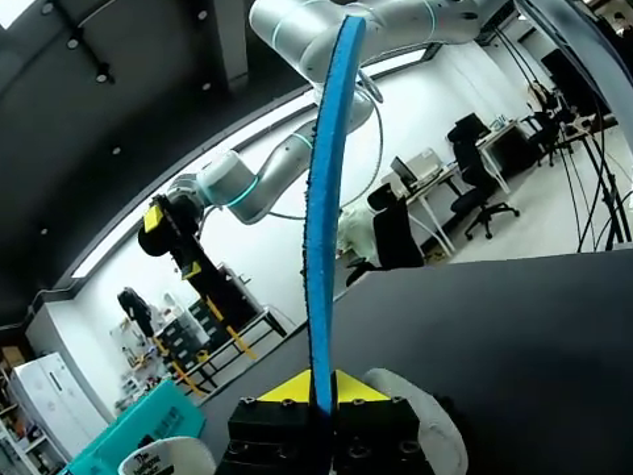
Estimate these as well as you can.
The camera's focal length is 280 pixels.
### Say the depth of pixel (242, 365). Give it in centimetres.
295 centimetres

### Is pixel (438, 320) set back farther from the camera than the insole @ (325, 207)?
yes

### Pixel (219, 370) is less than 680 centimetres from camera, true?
yes

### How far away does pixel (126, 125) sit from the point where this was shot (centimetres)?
238 centimetres

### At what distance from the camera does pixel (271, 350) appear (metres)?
0.83 metres

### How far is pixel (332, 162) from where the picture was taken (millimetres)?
70 millimetres

